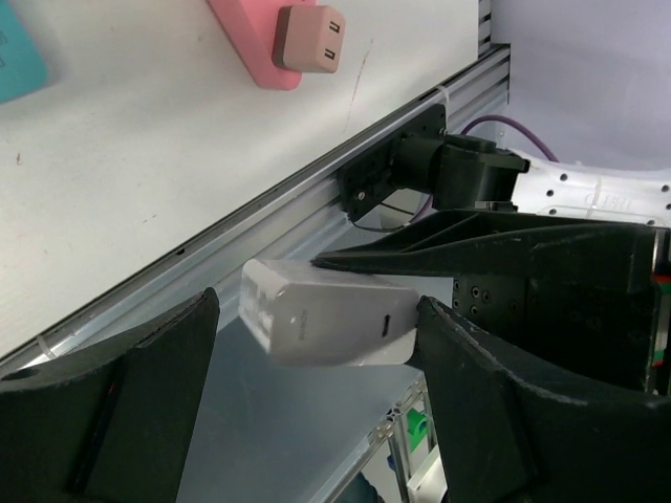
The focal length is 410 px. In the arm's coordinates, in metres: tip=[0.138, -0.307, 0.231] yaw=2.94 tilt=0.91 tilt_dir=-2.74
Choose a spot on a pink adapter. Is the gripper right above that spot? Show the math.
Pink adapter: at (306, 36)
Where the gripper would land: (317, 302)
Gap right in the image ≈ 0.129 m, after correcting for the viewing angle (in raw pixels, the point is left of the landing spot)
Gap up in the image ≈ 0.101 m
Image right, in the arm's axes = (cos(yaw), sin(yaw)) = (cos(2.94), sin(2.94)) = (-0.980, 0.200)
Image up, in the arm's axes = (-sin(yaw), cos(yaw)) = (-0.200, -0.980)
Move = gap right × image right + gap up × image up = 0.129 × (-0.980, 0.200) + 0.101 × (-0.200, -0.980) = (-0.147, -0.073) m
Target = tip + move = (0.138, -0.307) + (-0.147, -0.073) = (-0.009, -0.380) m
Length of the move = √((-0.147)² + (-0.073)²) = 0.164 m
Lined up (within 0.02 m)? 0.164 ≥ 0.02, so no
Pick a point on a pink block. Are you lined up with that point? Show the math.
Pink block: at (253, 43)
Where the gripper would land: (317, 302)
Gap right in the image ≈ 0.112 m, after correcting for the viewing angle (in raw pixels, the point is left of the landing spot)
Gap up in the image ≈ 0.096 m
Image right, in the arm's axes = (cos(yaw), sin(yaw)) = (cos(2.94), sin(2.94)) = (-0.980, 0.200)
Image up, in the arm's axes = (-sin(yaw), cos(yaw)) = (-0.200, -0.980)
Move = gap right × image right + gap up × image up = 0.112 × (-0.980, 0.200) + 0.096 × (-0.200, -0.980) = (-0.129, -0.072) m
Target = tip + move = (0.138, -0.307) + (-0.129, -0.072) = (0.009, -0.379) m
Length of the move = √((-0.129)² + (-0.072)²) = 0.148 m
Lined up (within 0.02 m)? 0.148 ≥ 0.02, so no
